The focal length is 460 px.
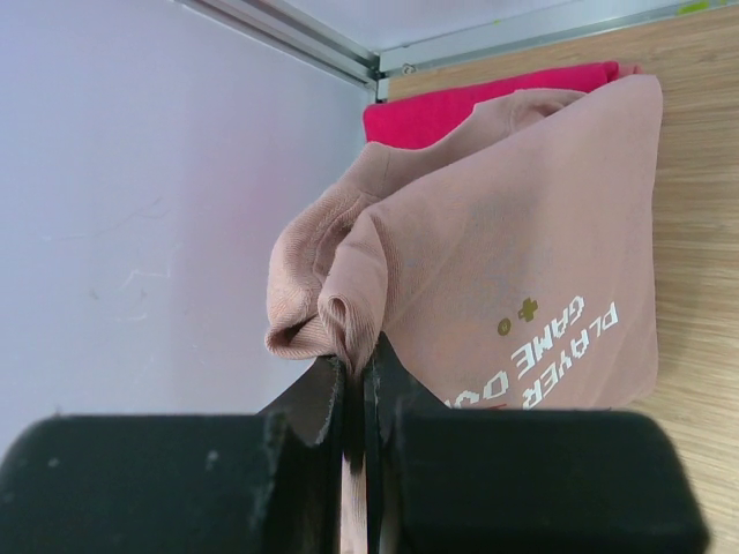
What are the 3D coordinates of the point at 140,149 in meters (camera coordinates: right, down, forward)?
(-0.179, -0.101, 0.350)

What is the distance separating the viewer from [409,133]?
1.293 ft

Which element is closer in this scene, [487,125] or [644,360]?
[487,125]

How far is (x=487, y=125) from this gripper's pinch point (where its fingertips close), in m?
0.123

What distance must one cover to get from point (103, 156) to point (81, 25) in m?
0.088

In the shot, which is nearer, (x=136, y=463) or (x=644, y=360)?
(x=136, y=463)

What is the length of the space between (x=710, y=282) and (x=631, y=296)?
8.4cm

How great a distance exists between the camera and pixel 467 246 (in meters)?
0.158

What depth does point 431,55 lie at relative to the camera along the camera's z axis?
1.484 feet

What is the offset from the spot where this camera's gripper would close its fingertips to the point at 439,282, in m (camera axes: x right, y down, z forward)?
(0.026, -0.017, 0.003)

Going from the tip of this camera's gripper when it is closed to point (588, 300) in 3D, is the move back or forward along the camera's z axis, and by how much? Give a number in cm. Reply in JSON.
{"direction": "forward", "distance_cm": 7.4}

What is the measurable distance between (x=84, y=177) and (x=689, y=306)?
17.03 inches

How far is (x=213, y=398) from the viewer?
42.3 cm

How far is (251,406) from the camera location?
17.99 inches

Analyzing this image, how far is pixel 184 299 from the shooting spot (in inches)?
15.42

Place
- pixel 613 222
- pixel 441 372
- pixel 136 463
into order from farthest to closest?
pixel 613 222 > pixel 441 372 > pixel 136 463

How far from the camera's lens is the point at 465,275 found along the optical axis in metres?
0.160

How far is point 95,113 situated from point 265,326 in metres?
0.233

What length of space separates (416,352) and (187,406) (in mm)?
324

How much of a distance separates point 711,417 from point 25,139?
489mm

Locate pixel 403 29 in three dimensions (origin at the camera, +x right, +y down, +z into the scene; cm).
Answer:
(3.2, -24.6, 44.3)

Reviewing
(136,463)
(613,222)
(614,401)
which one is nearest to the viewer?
(136,463)

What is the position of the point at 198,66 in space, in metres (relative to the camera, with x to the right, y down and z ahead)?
(-0.145, -0.179, 0.377)

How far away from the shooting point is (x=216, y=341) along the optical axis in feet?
1.377

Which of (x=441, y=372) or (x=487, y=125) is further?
(x=487, y=125)

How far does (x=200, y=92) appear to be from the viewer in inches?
15.01

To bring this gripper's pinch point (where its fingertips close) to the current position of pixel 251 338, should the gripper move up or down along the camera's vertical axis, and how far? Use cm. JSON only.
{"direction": "down", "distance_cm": 4.0}
